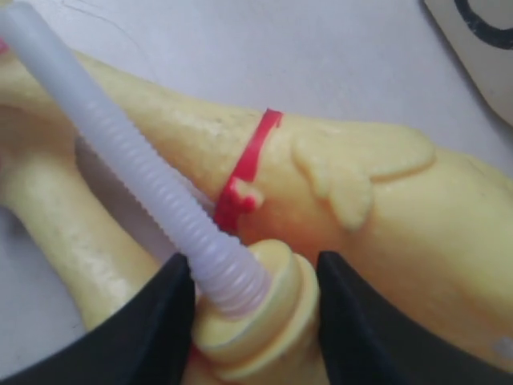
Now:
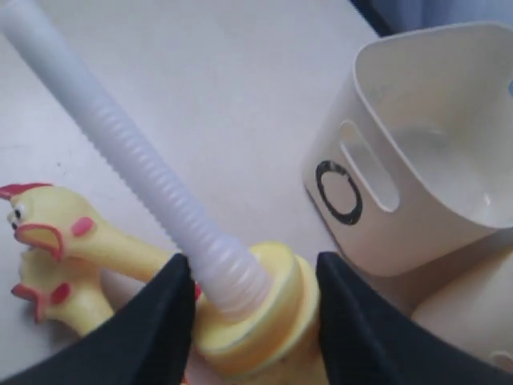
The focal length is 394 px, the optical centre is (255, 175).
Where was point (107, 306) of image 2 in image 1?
[82, 192]
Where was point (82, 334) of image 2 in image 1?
[41, 238]
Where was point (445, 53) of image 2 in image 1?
out of view
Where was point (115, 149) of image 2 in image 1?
moved
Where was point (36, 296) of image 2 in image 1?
out of view
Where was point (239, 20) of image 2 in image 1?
out of view
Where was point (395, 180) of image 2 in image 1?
out of view
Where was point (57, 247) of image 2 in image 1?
out of view
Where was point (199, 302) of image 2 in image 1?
moved
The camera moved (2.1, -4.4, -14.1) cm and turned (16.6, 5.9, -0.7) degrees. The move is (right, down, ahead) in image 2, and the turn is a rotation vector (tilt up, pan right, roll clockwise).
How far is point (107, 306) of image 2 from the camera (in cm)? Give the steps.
Same point in image 1: (82, 192)
Lens distortion: small
Corrected for the turn = (82, 192) rotated by (-16.6, -5.9, 0.7) degrees = (18, 313)
Shift in x = 18 - 107 = -89 px
Pixels from centre = 18 - 255 = -237 px
Depth = (focal length * move right - pixels from centre * move ahead) / shift = (394 * 2.1 - (-237) * (-14.1)) / (-89) = (827.4 - 3341.7) / (-89) = -2514.3 / (-89) = 28.3 cm
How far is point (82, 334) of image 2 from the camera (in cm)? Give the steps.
Same point in image 1: (41, 238)
Lens distortion: small
Corrected for the turn = (41, 238) rotated by (-16.6, -5.9, 0.7) degrees = (-42, 370)
Shift in x = -42 - 82 = -124 px
Pixels from centre = -42 - 255 = -297 px
Depth = (focal length * move right - pixels from centre * move ahead) / shift = (394 * 2.1 - (-297) * (-14.1)) / (-124) = (827.4 - 4187.7) / (-124) = -3360.3 / (-124) = 27.1 cm
